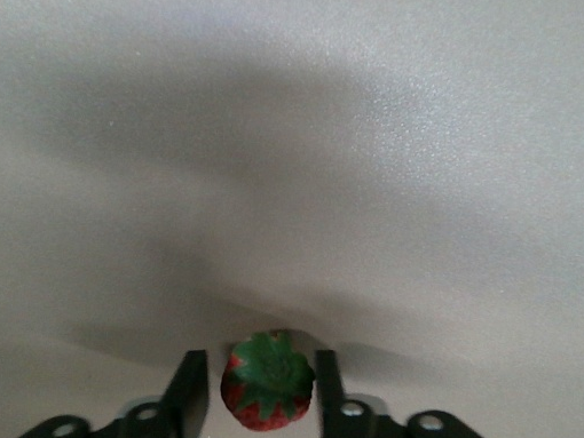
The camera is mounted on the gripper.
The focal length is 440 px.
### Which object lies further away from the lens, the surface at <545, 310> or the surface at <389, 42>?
I'd go with the surface at <545, 310>.

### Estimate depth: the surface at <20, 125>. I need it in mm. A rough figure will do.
The camera is 151 mm from the surface at <20, 125>.

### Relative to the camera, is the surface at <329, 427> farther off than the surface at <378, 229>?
No.

